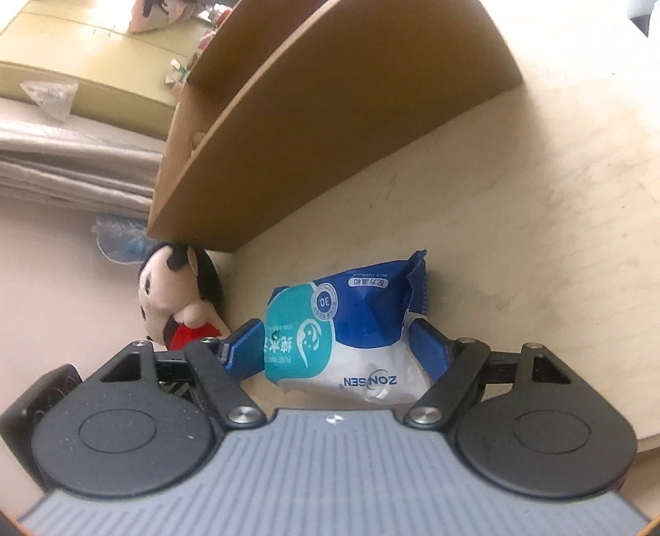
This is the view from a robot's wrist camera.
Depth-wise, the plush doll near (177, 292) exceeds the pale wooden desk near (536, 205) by 190 mm.
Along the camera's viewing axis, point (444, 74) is 164 mm out.
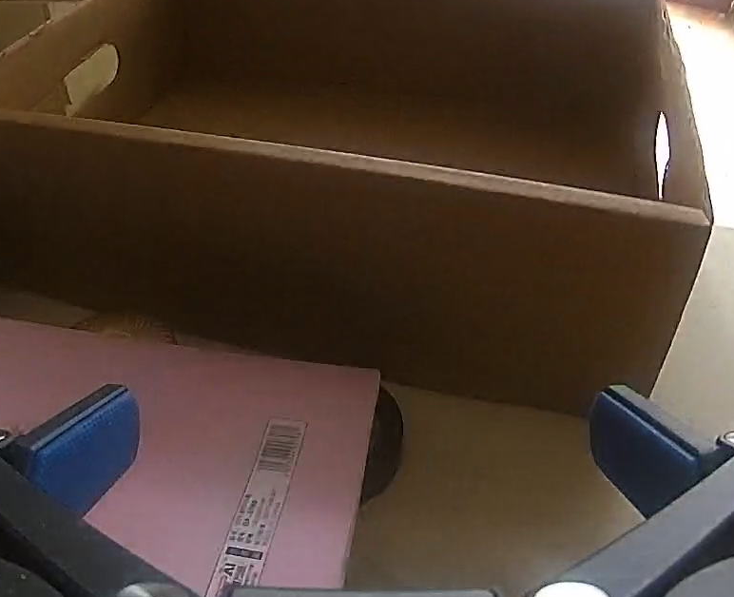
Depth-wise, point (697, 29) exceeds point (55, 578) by 2043 mm.
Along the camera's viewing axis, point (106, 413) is 118 mm out.
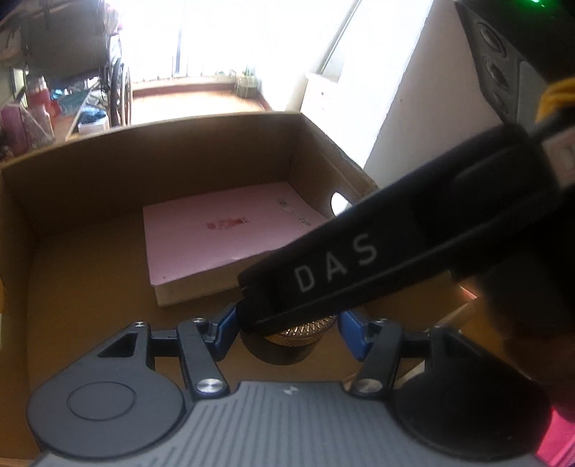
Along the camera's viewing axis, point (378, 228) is 63 mm out.
